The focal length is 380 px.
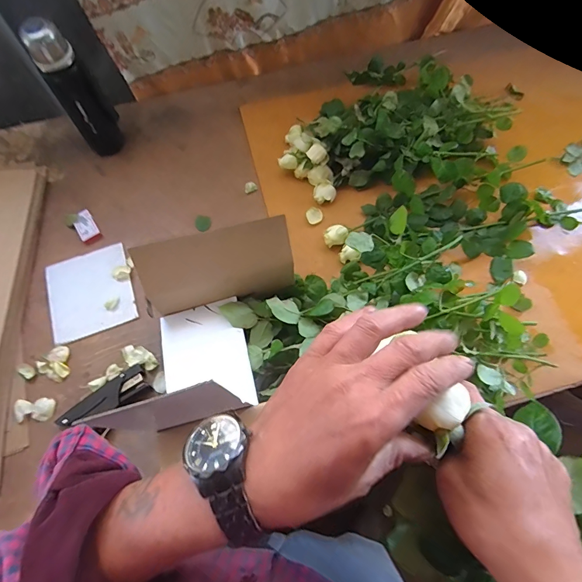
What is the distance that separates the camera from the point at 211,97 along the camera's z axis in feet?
3.011

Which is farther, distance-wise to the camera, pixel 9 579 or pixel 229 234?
pixel 229 234

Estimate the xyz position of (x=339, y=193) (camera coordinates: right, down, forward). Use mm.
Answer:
(102, -205, 785)

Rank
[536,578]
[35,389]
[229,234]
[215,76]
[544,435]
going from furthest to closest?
[215,76], [35,389], [229,234], [544,435], [536,578]

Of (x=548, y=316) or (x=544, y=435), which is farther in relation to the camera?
(x=548, y=316)

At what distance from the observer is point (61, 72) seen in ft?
2.271

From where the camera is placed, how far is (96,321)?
0.689 metres

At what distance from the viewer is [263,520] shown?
206mm

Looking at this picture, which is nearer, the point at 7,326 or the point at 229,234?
the point at 229,234

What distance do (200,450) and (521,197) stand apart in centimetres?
72.6

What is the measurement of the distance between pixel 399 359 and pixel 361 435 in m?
0.052

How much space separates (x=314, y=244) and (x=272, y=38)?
53.4cm

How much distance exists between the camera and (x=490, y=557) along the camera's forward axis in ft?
0.724

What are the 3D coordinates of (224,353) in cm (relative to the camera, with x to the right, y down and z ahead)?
(-9.4, 8.9, 53.1)

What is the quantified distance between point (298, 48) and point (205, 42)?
0.221m

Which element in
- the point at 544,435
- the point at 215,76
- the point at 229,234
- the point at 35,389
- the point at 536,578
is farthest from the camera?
the point at 215,76

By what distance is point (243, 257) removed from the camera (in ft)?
1.707

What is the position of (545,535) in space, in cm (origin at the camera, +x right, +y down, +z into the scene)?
(14.5, 14.0, 21.5)

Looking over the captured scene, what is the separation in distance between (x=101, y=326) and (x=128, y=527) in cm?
53.6

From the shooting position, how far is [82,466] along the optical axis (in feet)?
0.815

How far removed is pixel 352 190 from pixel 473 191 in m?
0.247

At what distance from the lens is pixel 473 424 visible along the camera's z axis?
25.6cm

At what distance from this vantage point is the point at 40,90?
0.908 meters
